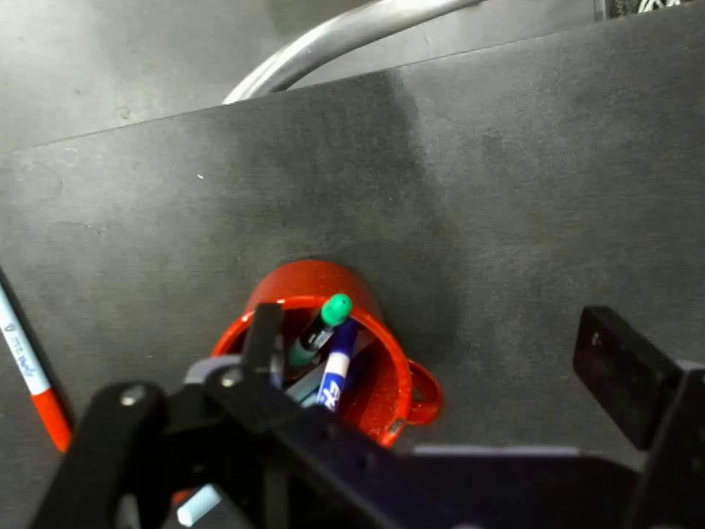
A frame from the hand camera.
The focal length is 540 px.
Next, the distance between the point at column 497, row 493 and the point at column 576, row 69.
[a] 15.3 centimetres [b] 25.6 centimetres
b
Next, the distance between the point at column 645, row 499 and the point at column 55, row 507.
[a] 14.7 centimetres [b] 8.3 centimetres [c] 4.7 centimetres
b
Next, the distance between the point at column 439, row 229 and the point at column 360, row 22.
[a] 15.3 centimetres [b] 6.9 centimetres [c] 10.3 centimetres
a
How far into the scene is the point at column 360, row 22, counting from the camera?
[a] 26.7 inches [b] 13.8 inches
b
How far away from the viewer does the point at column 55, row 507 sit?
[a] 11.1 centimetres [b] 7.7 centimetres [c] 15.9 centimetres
b
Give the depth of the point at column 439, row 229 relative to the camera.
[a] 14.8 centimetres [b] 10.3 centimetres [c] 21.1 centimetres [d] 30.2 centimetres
d
